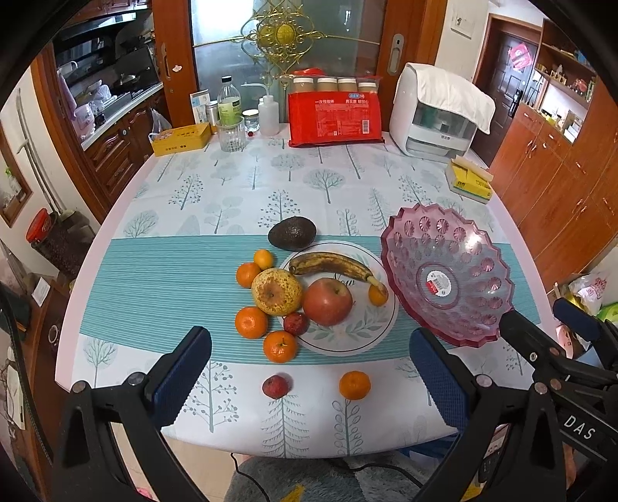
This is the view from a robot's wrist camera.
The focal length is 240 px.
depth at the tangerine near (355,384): 265 mm
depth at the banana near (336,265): 367 mm
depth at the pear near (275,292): 313 mm
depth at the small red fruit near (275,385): 265 mm
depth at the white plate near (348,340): 330 mm
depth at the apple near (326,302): 310 mm
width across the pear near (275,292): 67 mm
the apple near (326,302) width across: 66 mm
